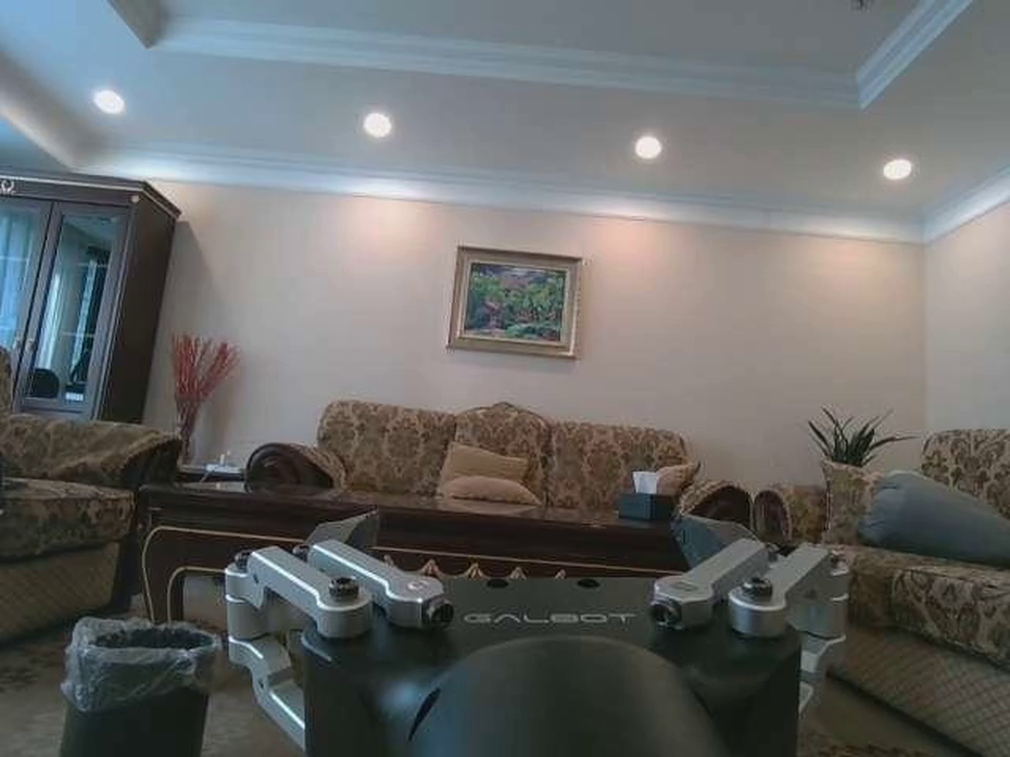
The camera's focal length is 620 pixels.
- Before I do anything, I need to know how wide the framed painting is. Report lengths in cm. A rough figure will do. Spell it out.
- seventy-seven centimetres
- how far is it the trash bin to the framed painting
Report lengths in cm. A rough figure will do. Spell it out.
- three hundred twelve centimetres
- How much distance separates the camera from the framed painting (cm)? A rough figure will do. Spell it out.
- three hundred eighty-six centimetres
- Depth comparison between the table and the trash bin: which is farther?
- the table
